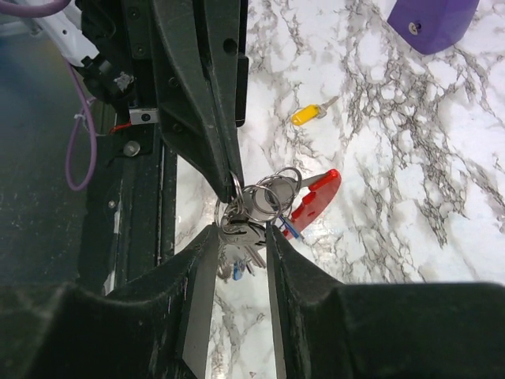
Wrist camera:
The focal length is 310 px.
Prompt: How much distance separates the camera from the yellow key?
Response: 51.1 cm.

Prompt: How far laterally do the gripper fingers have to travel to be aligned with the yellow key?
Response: Right 10.0 cm.

